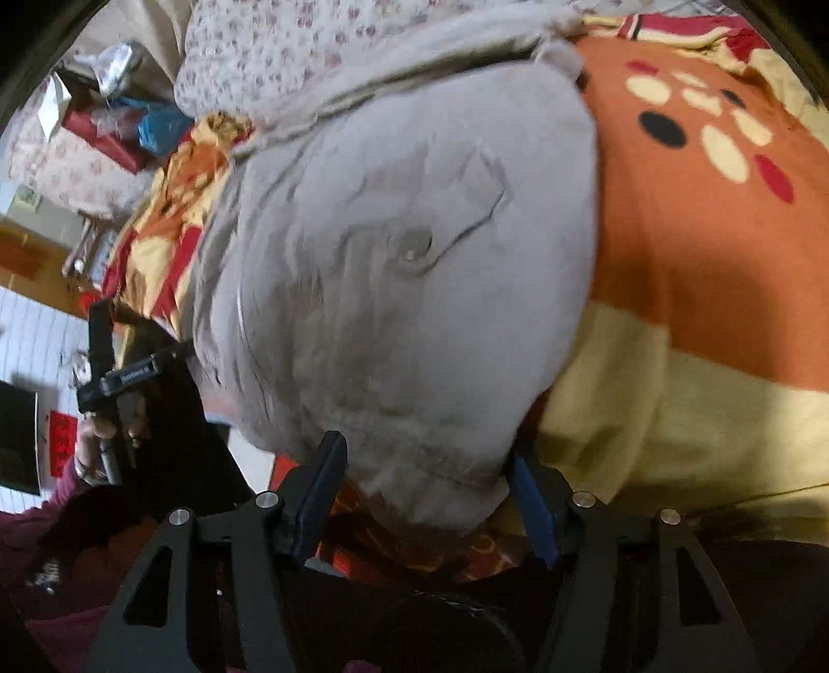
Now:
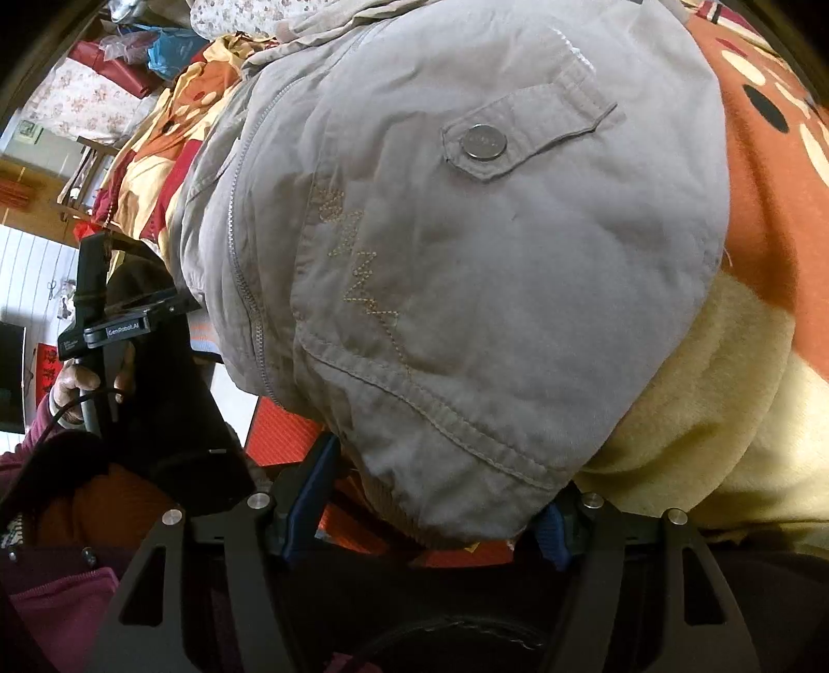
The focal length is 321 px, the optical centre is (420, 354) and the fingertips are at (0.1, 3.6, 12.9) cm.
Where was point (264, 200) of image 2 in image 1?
[265, 300]
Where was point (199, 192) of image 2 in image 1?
[207, 282]
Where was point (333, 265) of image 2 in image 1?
[322, 346]
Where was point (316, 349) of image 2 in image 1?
[317, 409]
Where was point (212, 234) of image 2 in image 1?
[224, 323]
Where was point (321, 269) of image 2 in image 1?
[313, 350]
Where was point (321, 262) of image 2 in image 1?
[313, 345]
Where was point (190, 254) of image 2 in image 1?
[204, 336]
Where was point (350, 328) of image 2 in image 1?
[339, 392]
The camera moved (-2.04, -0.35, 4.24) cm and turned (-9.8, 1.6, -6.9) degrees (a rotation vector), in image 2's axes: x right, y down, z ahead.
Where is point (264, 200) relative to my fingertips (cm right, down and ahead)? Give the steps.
In image 1: (265, 300)
Lens distortion: too large to triangulate
Depth ≈ 12.1 cm
Right of the camera ≈ -7.1 cm
Down from the camera ≈ -7.0 cm
From the fingertips = (right, down, depth) − fingertips = (-7.1, -7.0, 12.1) − (0.1, 3.6, 12.9) = (-7.2, -10.6, -0.8) cm
Between the fingers? no
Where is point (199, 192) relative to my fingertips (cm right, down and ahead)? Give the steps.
In image 1: (207, 282)
Lens distortion: too large to triangulate
Depth ≈ 19.7 cm
Right of the camera ≈ -18.7 cm
Down from the camera ≈ -13.7 cm
From the fingertips = (right, down, depth) − fingertips = (-18.7, -13.7, 19.7) − (0.1, 3.6, 12.9) = (-18.8, -17.3, 6.8) cm
Between the fingers? no
